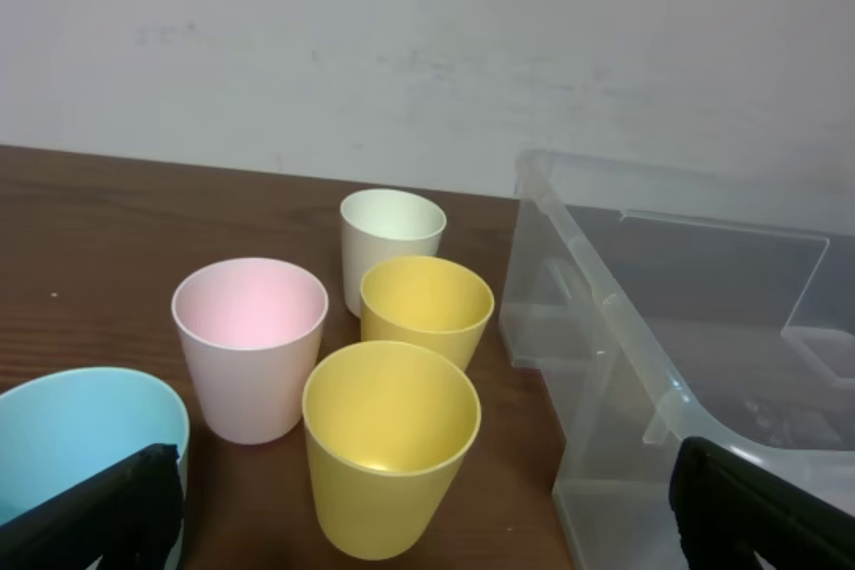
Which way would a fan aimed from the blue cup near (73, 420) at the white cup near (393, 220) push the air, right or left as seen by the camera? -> Right.
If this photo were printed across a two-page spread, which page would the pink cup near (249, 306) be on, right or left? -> Left.
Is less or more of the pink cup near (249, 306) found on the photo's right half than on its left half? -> Less.
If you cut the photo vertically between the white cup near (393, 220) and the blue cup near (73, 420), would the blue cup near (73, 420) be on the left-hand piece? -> Yes.
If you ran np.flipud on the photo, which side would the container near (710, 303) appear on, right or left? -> Right.
